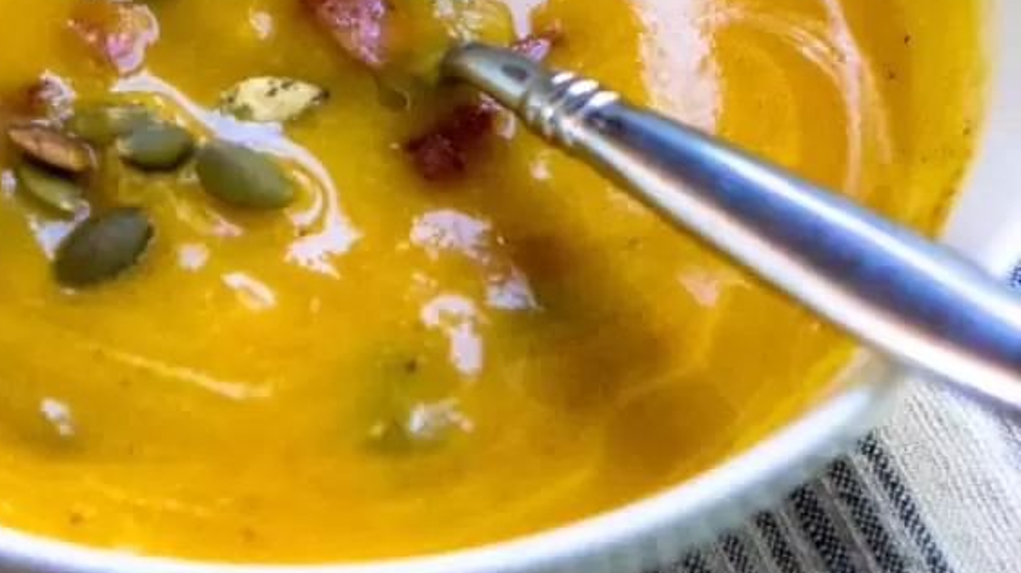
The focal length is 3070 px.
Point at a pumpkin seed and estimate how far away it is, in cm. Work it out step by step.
Pixel: (272, 99)
Edge pixels: (221, 102), (326, 97)
Apparent span = sqrt((326 - 221)**2 + (102 - 97)**2) = 105 px
Actual span ~ 1.1 cm
Depth = focal length * actual span / apparent span = 3070 * 1.1 / 105 = 32.2 cm
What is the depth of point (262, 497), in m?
0.30
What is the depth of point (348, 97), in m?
0.32
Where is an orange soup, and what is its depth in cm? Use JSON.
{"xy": [248, 95], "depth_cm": 32.1}
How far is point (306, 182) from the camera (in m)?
0.32
